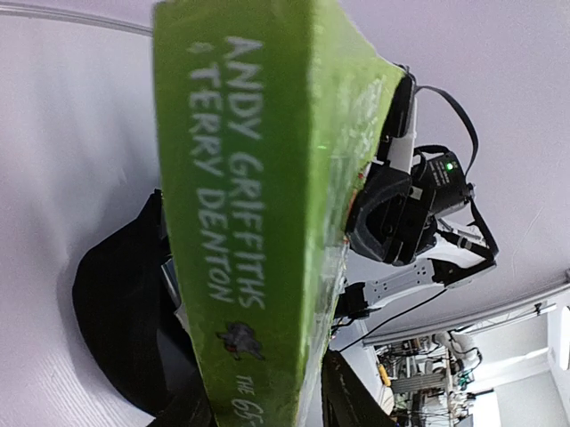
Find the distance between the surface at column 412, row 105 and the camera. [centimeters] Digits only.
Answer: 19.8
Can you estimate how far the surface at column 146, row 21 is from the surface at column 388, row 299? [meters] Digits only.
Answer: 0.812
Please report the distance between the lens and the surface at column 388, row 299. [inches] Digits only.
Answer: 24.3
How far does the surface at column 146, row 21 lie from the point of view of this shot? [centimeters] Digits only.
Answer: 53.6
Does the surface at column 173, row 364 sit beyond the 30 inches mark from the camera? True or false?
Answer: False.
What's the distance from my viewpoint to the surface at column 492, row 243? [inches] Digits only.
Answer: 16.7
